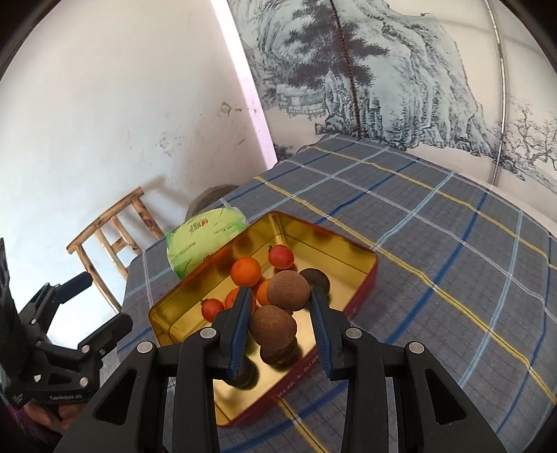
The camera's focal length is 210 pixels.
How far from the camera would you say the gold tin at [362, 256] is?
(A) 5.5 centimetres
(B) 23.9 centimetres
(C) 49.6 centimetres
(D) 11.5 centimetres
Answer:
B
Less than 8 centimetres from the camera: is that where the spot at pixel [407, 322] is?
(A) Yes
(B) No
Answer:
B
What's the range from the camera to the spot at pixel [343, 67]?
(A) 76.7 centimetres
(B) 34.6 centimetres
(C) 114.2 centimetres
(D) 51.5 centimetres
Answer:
D
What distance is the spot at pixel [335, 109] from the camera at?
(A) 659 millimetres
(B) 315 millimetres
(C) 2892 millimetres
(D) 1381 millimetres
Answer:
A
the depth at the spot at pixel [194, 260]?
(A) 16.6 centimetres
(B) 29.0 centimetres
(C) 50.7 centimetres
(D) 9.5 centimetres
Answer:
B
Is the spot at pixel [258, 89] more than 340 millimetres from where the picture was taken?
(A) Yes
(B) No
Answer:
A
